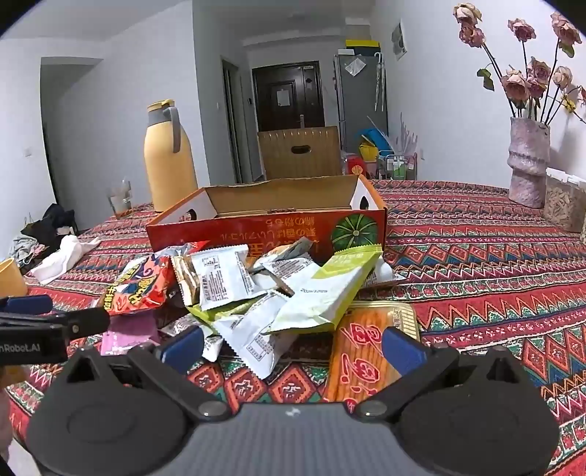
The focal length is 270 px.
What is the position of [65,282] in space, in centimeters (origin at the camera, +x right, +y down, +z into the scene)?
(-42.7, 3.3, 37.4)

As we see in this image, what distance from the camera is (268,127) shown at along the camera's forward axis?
4.523 meters

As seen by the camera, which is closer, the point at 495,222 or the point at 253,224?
the point at 253,224

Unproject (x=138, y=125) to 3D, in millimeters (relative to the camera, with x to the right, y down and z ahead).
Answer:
(-1812, -1627, 2505)

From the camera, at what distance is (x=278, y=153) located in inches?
47.83

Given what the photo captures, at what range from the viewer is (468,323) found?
0.714 feet

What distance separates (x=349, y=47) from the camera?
241.7cm

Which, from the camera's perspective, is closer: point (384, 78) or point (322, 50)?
point (384, 78)

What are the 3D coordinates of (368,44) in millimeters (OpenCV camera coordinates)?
(873, -2590, 2339)

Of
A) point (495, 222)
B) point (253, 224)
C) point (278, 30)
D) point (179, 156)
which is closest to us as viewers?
point (253, 224)

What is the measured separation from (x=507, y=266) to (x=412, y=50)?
2.052m

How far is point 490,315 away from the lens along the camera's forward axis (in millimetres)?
222

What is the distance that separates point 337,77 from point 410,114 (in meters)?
1.204

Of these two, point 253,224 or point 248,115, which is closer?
point 253,224

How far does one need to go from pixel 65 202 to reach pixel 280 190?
4407 mm

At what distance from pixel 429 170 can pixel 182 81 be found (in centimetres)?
256.9

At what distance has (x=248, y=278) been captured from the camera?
25.5 cm

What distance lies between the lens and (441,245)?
36.3 cm

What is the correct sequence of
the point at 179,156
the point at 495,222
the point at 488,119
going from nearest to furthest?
the point at 495,222
the point at 179,156
the point at 488,119

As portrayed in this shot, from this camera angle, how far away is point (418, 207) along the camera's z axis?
1.714ft

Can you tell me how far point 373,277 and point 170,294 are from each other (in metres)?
0.209

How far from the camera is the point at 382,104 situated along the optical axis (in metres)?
2.601

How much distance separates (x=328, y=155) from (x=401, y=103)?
150.5 cm
